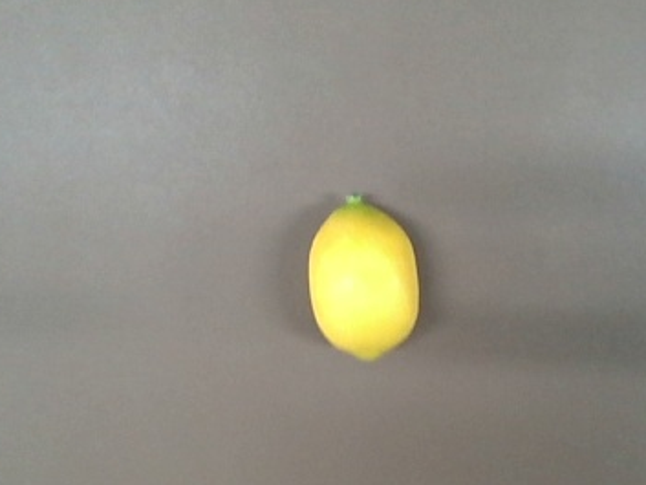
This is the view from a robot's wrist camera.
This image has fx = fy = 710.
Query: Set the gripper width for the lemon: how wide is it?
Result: 6.2 centimetres.
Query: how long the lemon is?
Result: 9.1 centimetres.
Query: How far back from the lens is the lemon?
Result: 38.2 centimetres.
